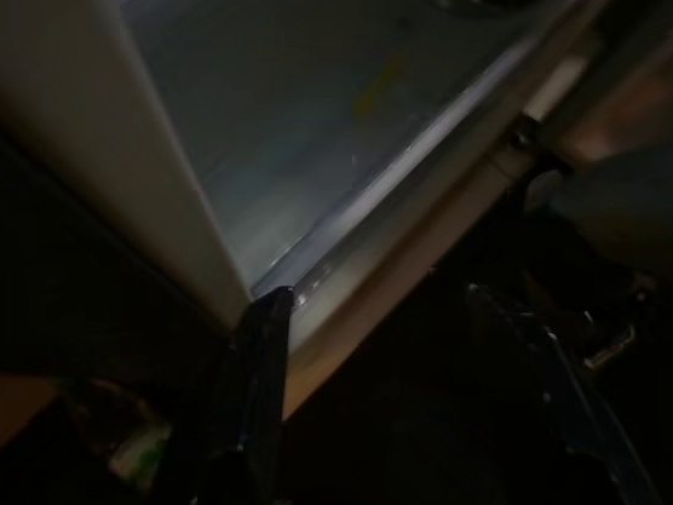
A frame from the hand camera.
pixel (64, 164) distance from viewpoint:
101 mm
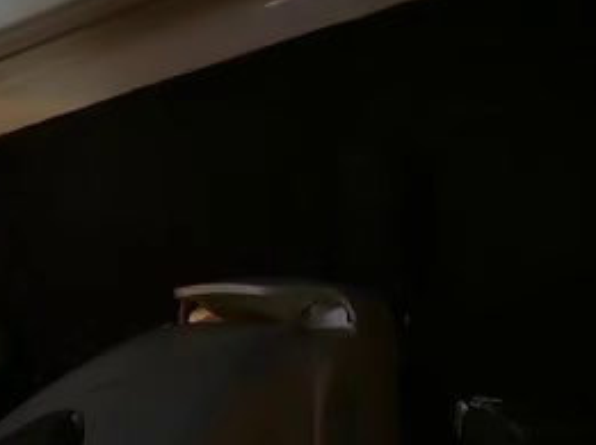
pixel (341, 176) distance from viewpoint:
629 mm
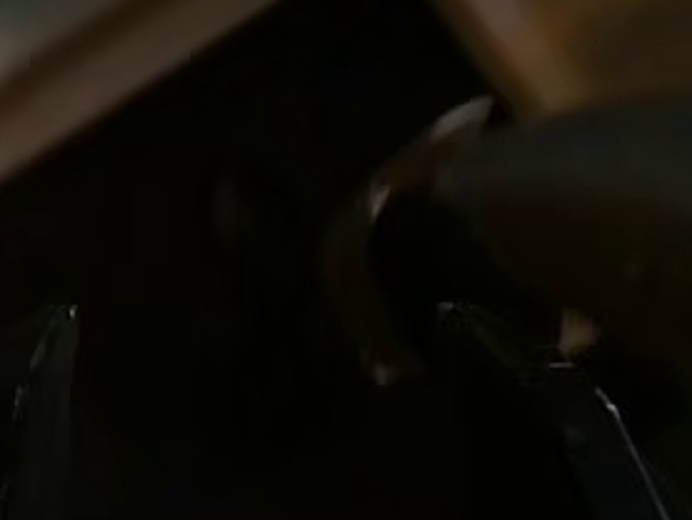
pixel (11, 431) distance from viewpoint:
81 mm
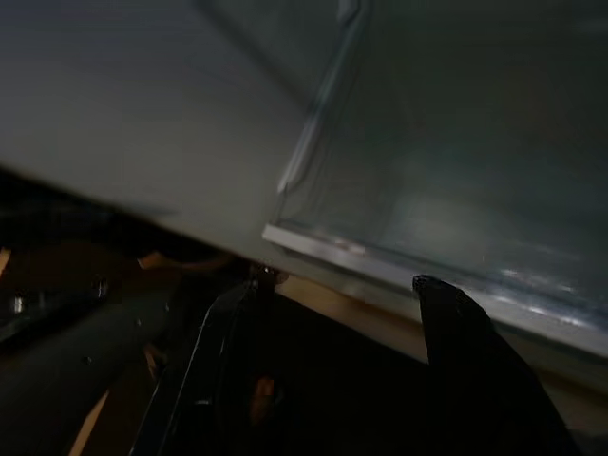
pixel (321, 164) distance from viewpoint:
384 mm
